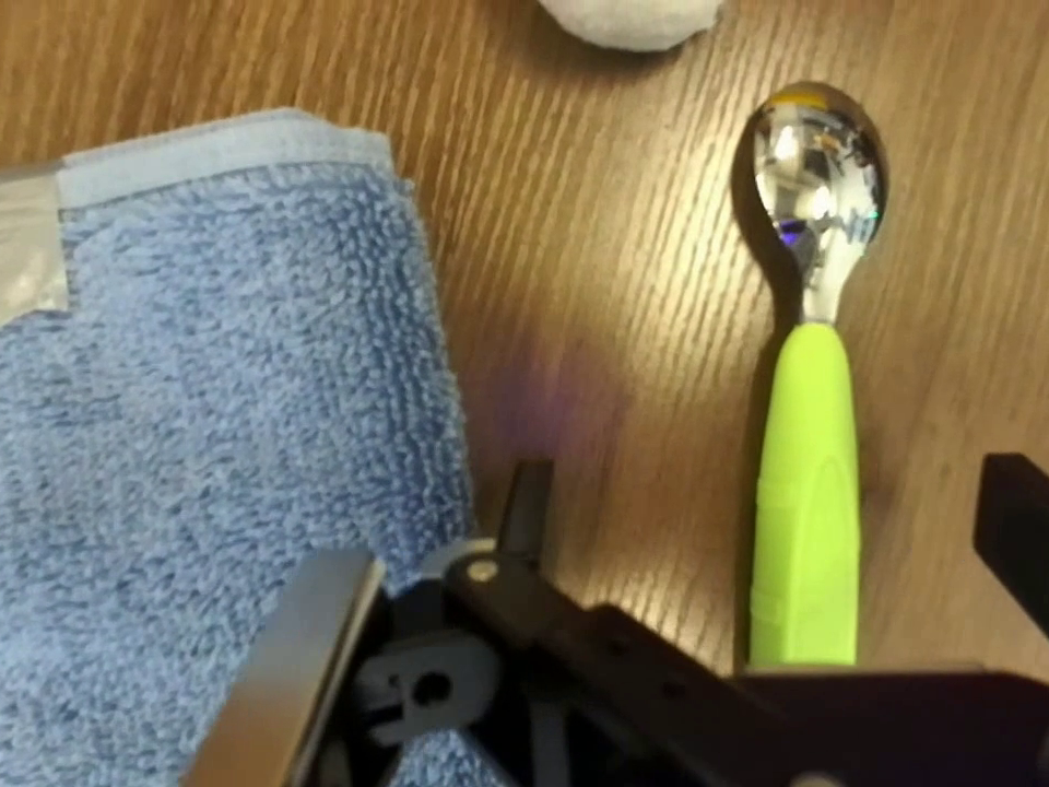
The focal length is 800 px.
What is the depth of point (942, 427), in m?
0.197
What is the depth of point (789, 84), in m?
0.188
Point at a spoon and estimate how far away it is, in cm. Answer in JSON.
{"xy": [820, 162], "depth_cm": 18.5}
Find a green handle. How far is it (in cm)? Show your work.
Position in the image: (804, 591)
Endpoints: (757, 494), (858, 497)
Size in pixels = √((858 - 757)² + (497 - 494)²) = 101 px
Physical size ≈ 2.3 cm
Depth = focal length × physical size / size in pixels = 800 × 2.3 / 101 = 18.2 cm
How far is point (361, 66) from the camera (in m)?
0.175
